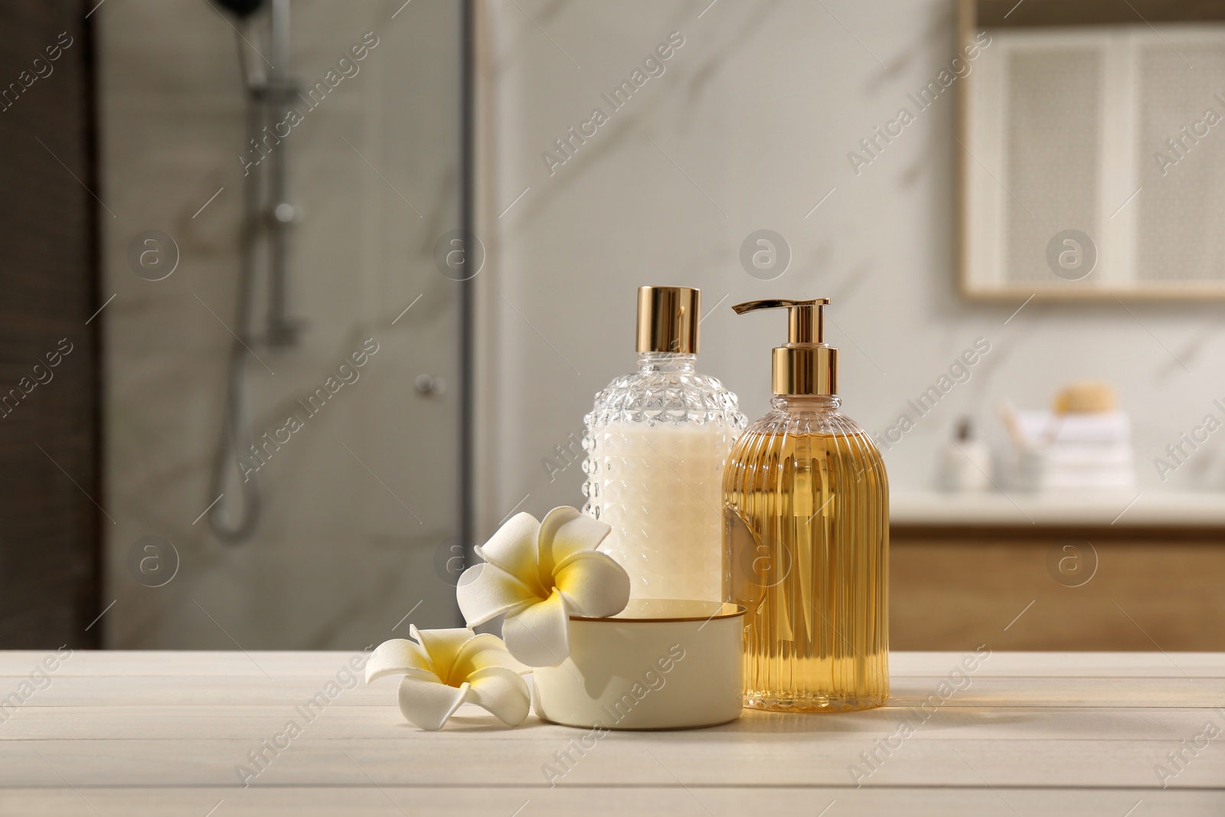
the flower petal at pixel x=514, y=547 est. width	1.0 inches
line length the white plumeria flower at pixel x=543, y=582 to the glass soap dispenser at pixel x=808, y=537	4.7 inches
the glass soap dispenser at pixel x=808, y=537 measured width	2.8 inches
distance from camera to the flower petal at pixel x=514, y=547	25.9 inches
